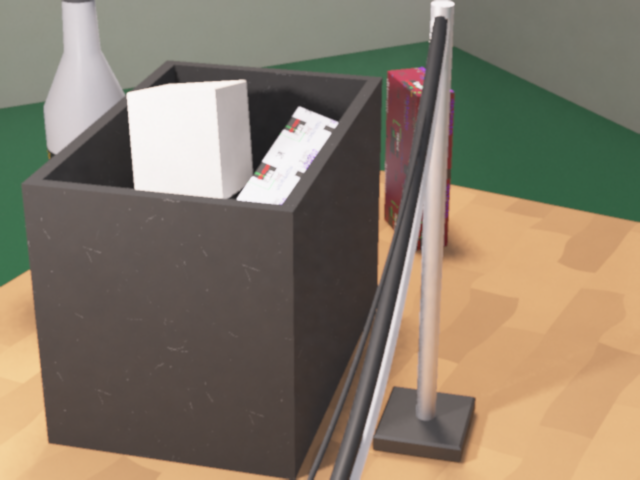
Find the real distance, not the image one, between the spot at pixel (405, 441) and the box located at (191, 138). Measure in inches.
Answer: I get 11.1 inches.
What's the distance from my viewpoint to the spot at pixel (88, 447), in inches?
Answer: That's 40.4 inches.
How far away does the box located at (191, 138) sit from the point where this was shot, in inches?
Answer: About 39.3 inches.
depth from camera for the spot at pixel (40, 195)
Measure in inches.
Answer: Somewhere near 37.1 inches.
